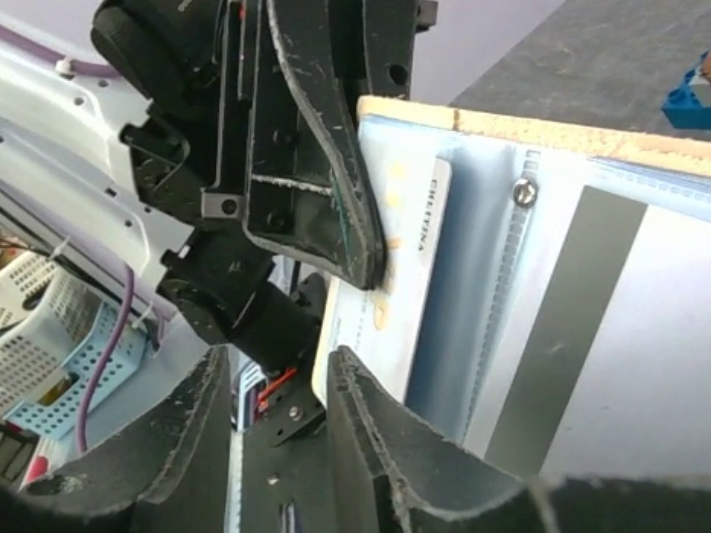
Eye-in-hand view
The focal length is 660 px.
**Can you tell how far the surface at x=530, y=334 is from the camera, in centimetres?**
14.8 centimetres

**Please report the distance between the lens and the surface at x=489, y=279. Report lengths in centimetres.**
15.8 centimetres

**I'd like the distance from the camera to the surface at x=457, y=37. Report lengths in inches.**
29.9 inches

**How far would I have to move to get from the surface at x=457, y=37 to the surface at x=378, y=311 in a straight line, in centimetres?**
64.3 centimetres

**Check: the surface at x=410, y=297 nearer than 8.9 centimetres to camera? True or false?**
false

